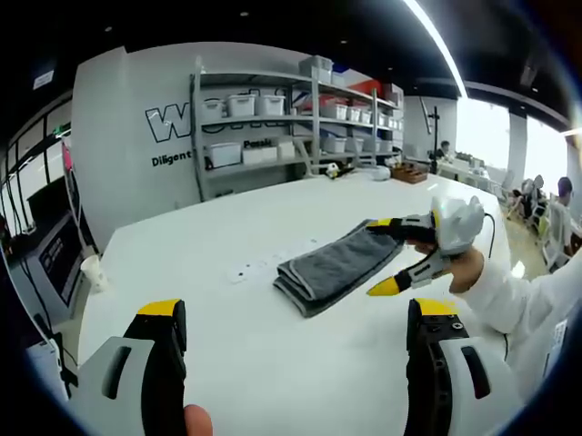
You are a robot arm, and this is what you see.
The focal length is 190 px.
Q1. Depth of the spot at 457,205 from the viewer, in inches? Just the number.
A1. 7.2

Q2. Give me the depth of the white table at pixel 228,346. Answer in inches. Just the number.
A2. 9.8

Q3. Check which of the grey towel at pixel 334,267 and the spot at 250,150 is farther from the camera.
A3. spot at 250,150

Q4. Tell me the distance from the viewpoint to the spot at 356,142. Answer in inches. Just the number.
A4. 122.5

Q5. Who's farther from the camera here, the spot at 141,263 or the spot at 394,142?
A5. spot at 394,142

Q6. What distance separates the spot at 445,127 from the camera, in inches? Just the number.
A6. 155.9

